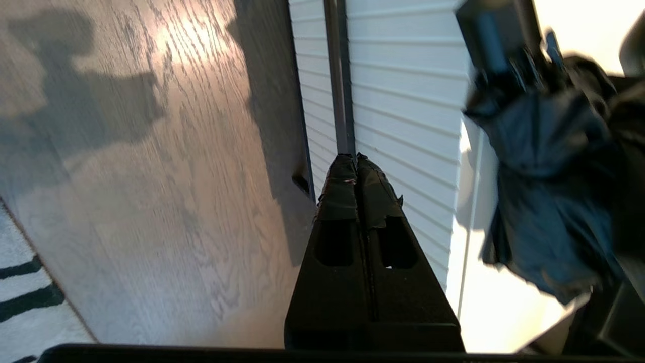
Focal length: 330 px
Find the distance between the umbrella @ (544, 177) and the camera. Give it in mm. Roughly 210 mm.
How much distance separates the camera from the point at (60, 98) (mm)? Looks like 452 mm.
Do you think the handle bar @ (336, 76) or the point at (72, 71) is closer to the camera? The handle bar @ (336, 76) is closest.
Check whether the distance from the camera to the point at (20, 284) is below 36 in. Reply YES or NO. YES
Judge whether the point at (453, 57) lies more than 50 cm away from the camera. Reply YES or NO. NO
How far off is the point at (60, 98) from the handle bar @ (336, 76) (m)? Roughly 0.401 m.
